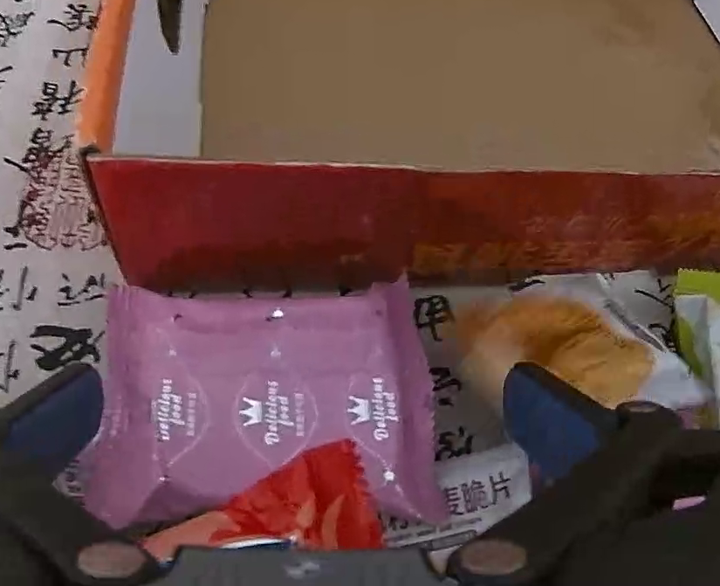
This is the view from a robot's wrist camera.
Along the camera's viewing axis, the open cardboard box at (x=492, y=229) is 183 mm out.
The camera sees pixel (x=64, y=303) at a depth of 197 mm.
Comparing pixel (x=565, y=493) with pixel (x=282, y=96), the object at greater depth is pixel (x=282, y=96).
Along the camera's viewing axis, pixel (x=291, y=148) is 237 mm out.
